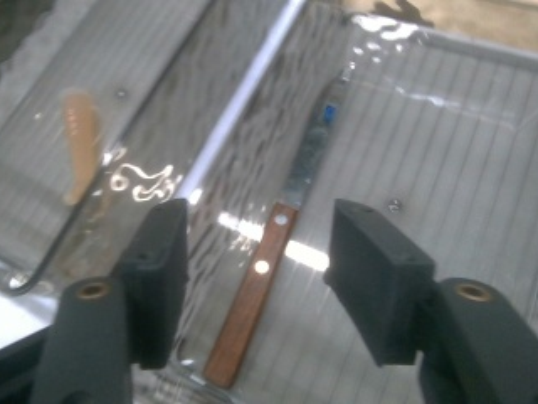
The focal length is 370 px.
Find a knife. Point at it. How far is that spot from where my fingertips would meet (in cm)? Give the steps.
Where the fingertips would meet: pixel (255, 223), depth ~ 11.2 cm
Knife: pixel (227, 354), depth ~ 18.3 cm
Forward = object depth - fingertip depth = 18.3 - 11.2 = 7.1 cm
Right of the fingertips ~ -0.8 cm
Down from the fingertips ~ 7.0 cm
Total distance = sqrt(forward**2 + right**2 + down**2) = sqrt(7.1**2 + (-0.8)**2 + 7.0**2) = 10.0 cm
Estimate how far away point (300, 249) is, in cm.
20.3
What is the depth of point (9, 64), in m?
0.26
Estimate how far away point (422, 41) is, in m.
0.24
